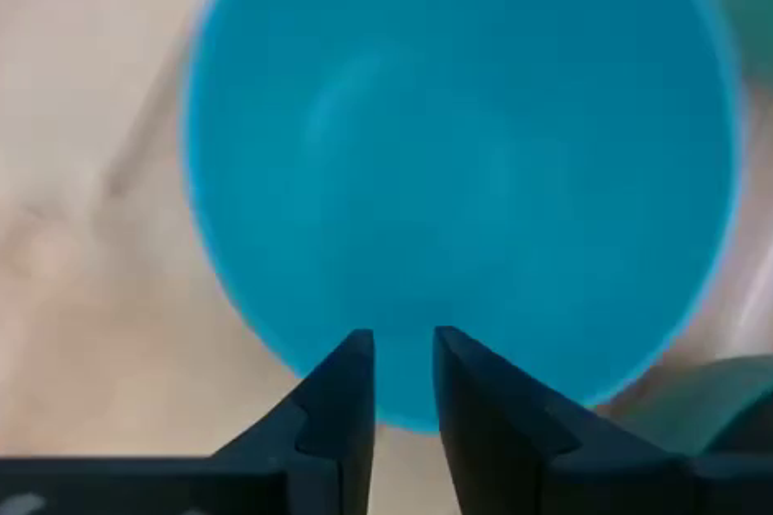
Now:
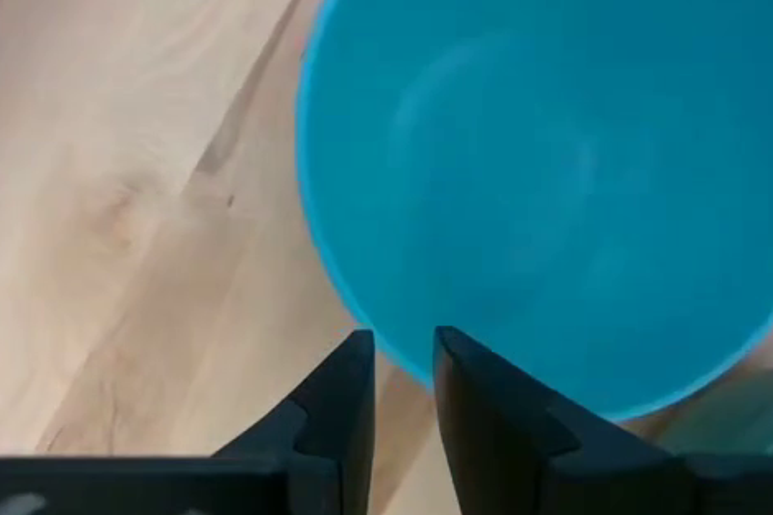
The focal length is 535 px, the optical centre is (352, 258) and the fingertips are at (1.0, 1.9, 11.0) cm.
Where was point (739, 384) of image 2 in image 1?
[679, 380]
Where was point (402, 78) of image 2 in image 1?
[302, 89]
